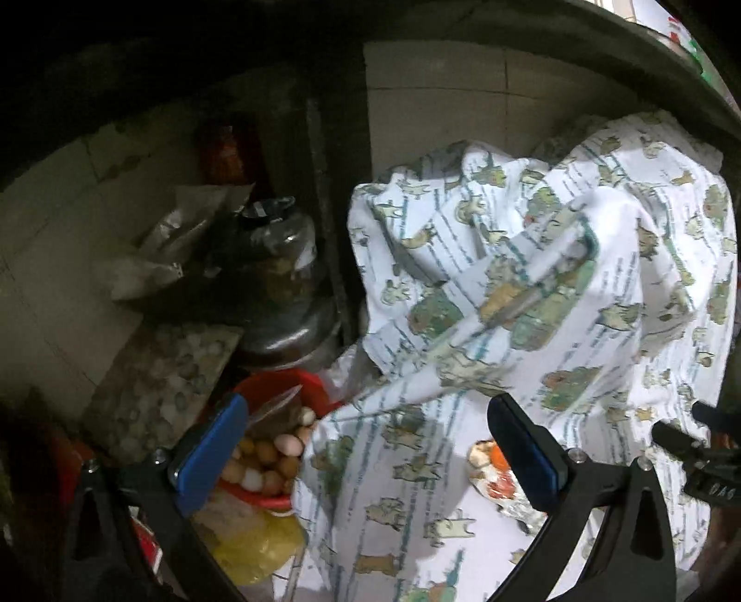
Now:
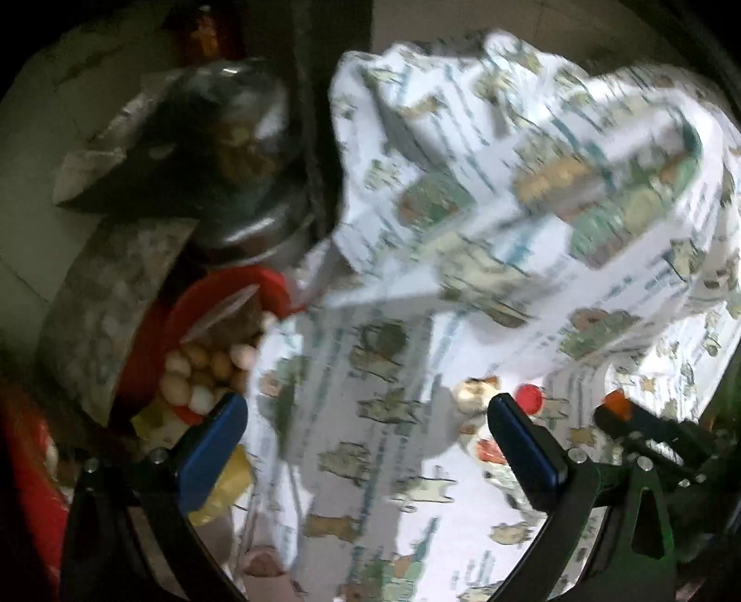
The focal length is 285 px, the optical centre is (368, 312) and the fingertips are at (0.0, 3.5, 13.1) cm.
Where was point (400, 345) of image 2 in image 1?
[421, 422]
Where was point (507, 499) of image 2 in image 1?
[519, 526]
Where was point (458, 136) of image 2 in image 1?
[449, 257]
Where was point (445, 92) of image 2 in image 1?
[435, 222]
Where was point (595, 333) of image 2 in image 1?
[566, 388]
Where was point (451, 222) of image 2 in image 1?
[445, 333]
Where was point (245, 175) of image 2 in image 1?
[286, 297]
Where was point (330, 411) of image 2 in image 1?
[371, 475]
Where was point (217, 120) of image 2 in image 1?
[263, 253]
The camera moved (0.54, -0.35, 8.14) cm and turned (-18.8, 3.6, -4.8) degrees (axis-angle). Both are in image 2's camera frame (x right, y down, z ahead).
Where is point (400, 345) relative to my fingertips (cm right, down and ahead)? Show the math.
In image 1: (421, 422)
Lens distortion: too large to triangulate
Depth by eye: about 20.0 cm
Right of the camera = (x - centre x) * depth / focal length = (400 - 368) * 20.0 / 285 = 2.2 cm
Down from the camera = (y - centre y) * depth / focal length = (345 - 312) * 20.0 / 285 = 2.3 cm
From the fingertips = (right, down, depth) - fingertips = (2.2, 2.3, 20.0) - (0.0, 3.5, 13.1) = (2.2, -1.2, 6.9) cm
Would the fingertips close on that exact spot? no
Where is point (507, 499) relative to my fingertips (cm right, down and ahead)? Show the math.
In image 1: (519, 526)
Lens distortion: too large to triangulate
Depth by eye: about 18.3 cm
Right of the camera: about 11.9 cm
Down from the camera: about 16.1 cm
From the fingertips = (right, down, depth) - fingertips = (11.9, 16.1, 18.3) - (0.0, 3.5, 13.1) = (11.9, 12.6, 5.2) cm
Would the fingertips close on that exact spot? no
